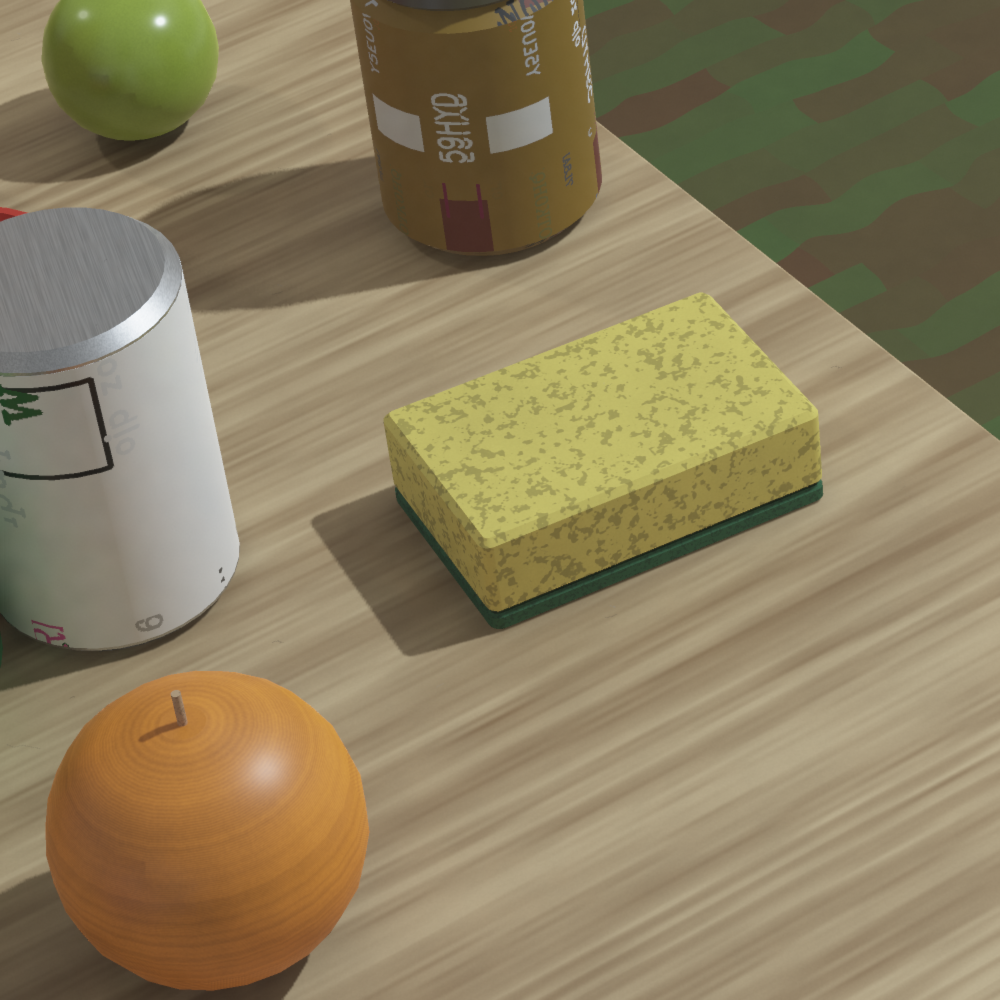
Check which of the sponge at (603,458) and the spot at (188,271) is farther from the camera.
The spot at (188,271)
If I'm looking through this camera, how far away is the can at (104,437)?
94.0cm
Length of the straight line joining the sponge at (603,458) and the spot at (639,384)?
3.4cm
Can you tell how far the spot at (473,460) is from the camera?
98.8cm
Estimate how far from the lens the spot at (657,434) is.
98.8cm
